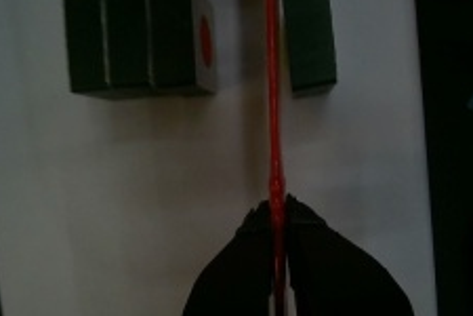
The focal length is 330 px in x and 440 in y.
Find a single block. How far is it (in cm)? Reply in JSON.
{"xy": [307, 30], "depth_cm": 14.7}
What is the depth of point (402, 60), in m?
0.186
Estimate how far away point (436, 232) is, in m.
0.190
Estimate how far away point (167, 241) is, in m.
0.213
